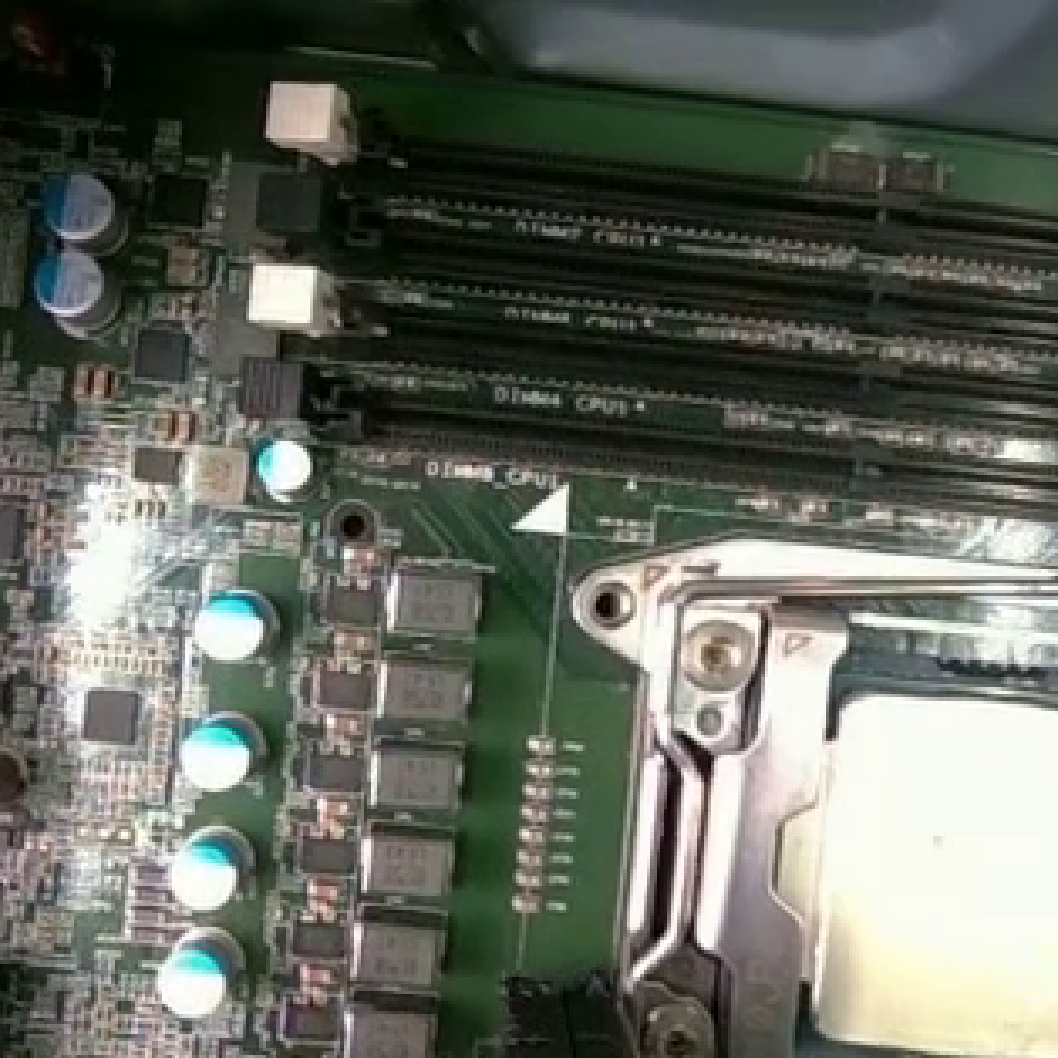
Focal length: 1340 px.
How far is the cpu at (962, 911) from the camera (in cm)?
16.0
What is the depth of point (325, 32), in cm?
16.2
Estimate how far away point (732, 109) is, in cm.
16.5
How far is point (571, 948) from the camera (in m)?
0.166
